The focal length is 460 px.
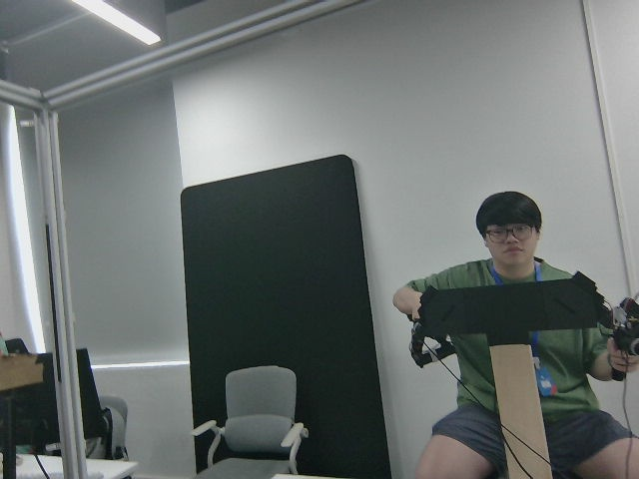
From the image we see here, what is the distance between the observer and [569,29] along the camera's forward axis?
2268 millimetres

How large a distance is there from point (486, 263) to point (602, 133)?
3.663 ft

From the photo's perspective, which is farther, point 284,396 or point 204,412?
point 204,412

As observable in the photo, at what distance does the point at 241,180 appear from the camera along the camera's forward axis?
2848 mm

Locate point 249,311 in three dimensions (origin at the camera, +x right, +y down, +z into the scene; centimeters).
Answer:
(-42.0, 41.4, 275.2)

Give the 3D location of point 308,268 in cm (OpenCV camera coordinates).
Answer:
(-6.8, 15.3, 264.2)

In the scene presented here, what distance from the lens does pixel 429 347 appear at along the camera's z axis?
1552 mm

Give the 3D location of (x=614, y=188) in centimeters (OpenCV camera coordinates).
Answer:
(138.5, -25.4, 217.8)

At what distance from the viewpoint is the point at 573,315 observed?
1.098m

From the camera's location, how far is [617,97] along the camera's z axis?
2186 mm

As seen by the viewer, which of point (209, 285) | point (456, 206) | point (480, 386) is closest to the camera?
point (480, 386)

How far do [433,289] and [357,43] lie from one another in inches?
75.53

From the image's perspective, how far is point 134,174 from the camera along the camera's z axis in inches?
130.44

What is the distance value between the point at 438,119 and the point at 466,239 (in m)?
0.658

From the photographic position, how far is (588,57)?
223.4 cm

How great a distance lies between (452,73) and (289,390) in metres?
1.915

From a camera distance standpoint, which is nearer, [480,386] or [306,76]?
[480,386]

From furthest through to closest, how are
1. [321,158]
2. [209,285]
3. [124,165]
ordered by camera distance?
[124,165] > [209,285] > [321,158]

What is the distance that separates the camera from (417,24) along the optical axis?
254.3cm

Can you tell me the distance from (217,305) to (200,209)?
621 millimetres

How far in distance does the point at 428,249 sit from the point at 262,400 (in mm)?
1228

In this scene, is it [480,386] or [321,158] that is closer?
[480,386]

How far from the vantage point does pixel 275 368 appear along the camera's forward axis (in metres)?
2.565
